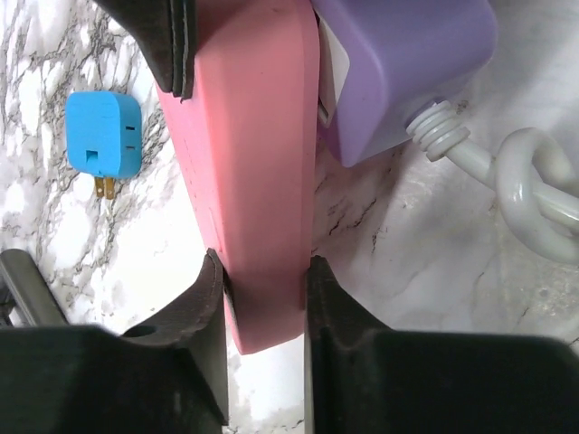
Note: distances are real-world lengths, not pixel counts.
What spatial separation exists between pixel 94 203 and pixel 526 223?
0.936ft

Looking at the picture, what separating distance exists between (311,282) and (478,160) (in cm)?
6.1

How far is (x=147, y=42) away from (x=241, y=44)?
0.071 feet

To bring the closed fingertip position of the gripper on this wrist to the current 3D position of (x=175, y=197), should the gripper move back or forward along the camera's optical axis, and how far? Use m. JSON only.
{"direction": "forward", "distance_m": 0.079}

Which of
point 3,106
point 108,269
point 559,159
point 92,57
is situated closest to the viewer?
point 559,159

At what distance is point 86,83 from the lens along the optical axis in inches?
10.34

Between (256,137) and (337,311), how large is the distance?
0.163 feet

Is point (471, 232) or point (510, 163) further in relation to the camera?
point (471, 232)

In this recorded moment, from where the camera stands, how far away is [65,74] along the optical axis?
275mm

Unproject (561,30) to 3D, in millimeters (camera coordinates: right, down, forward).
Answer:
(92, -66, 120)

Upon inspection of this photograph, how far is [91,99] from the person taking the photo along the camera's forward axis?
0.770 feet

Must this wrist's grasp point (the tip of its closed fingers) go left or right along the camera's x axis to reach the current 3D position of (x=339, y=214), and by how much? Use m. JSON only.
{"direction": "right", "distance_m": 0.029}

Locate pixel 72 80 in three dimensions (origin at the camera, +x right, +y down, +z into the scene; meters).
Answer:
(-0.170, -0.109, 0.271)

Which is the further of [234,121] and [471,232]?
[471,232]

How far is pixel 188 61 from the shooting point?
0.244ft

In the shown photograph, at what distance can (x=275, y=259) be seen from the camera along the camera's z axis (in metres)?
0.123

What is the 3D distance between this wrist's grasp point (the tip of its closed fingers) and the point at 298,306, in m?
0.020

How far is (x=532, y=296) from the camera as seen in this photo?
135 mm

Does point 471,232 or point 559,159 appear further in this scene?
point 471,232

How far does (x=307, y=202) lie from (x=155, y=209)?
0.159m

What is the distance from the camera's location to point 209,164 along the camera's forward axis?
0.321 feet

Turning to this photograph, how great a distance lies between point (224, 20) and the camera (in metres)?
0.075

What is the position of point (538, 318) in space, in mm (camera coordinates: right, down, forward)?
(95, 37, 135)

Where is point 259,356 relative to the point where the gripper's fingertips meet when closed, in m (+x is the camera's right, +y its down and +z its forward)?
(-0.013, 0.062, 0.061)

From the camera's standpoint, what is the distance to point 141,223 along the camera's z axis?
250 mm

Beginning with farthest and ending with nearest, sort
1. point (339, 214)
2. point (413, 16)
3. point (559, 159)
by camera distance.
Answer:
point (339, 214), point (559, 159), point (413, 16)

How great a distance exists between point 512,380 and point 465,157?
7.7 centimetres
